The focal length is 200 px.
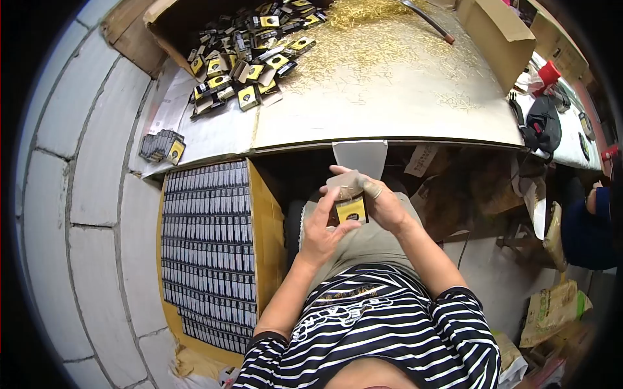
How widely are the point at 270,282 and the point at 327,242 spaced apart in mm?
260

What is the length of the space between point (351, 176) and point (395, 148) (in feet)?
2.299

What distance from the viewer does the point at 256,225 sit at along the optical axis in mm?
453

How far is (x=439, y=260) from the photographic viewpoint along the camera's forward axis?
31.0 centimetres

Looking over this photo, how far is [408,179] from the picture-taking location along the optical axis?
830mm

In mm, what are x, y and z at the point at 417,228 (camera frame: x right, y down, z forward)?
(169, 49, 319)

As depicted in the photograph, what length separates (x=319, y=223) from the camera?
299 mm

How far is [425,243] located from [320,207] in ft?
0.664

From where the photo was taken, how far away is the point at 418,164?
0.777 meters

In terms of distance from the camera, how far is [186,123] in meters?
0.507

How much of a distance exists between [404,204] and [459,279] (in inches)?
11.35

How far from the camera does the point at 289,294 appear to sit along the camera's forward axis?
13.47 inches

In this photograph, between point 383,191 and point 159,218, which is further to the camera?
point 159,218

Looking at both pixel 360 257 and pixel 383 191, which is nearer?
pixel 383 191

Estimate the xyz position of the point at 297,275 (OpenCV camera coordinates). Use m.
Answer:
(-0.044, 0.138, 0.343)

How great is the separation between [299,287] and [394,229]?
0.659 feet

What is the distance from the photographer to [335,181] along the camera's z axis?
0.310 metres

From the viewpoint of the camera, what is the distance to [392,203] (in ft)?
0.991

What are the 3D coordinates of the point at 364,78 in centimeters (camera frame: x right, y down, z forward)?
(10.6, -30.1, 42.0)

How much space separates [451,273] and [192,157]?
692 millimetres
